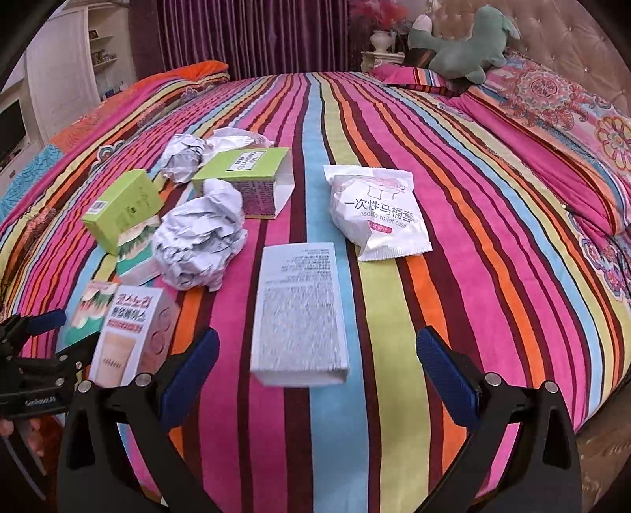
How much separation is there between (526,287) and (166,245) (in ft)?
0.937

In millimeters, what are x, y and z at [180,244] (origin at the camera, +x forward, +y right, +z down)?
(132, -86, -10)

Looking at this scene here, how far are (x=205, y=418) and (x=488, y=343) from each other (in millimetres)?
191

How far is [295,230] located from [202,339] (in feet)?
0.438

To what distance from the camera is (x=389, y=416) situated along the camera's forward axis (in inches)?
4.37

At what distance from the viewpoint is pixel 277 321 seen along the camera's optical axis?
0.388 feet

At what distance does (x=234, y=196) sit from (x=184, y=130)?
468 millimetres

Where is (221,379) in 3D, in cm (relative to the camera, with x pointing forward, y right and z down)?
(12.6, -6.0, 7.3)

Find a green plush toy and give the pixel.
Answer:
(465,43)

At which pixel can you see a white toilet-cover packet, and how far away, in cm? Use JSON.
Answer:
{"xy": [375, 213], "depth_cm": 17.0}

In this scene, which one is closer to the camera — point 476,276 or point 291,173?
point 476,276

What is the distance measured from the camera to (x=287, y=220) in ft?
0.702

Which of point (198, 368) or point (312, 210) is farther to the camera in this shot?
point (312, 210)

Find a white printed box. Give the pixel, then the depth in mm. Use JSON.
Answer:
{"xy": [299, 308], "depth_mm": 123}

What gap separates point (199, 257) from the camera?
134 millimetres

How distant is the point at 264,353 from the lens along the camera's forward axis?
106mm

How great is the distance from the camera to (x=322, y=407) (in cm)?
11.6

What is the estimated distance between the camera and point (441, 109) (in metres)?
0.524

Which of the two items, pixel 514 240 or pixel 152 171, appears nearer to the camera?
pixel 514 240

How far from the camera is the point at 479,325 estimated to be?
14.1 cm
